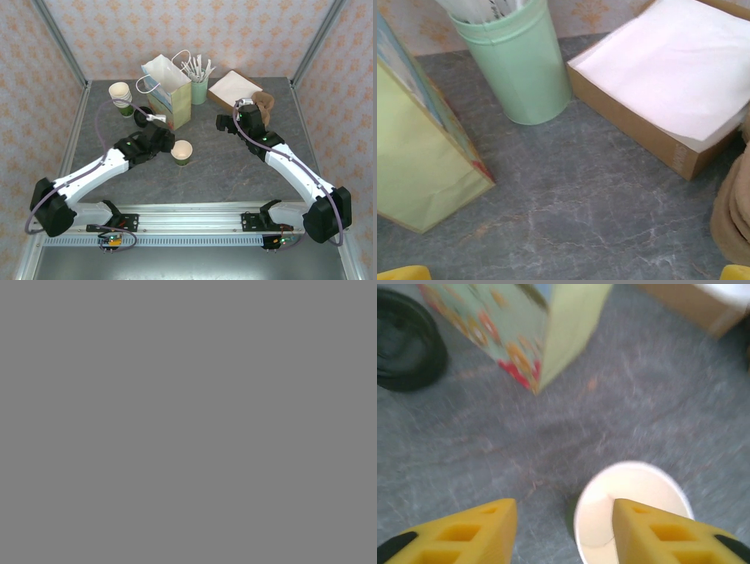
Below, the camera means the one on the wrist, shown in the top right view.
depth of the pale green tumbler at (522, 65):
32.3 cm
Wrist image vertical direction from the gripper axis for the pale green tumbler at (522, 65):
up
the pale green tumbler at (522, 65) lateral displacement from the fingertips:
left 5.7 cm
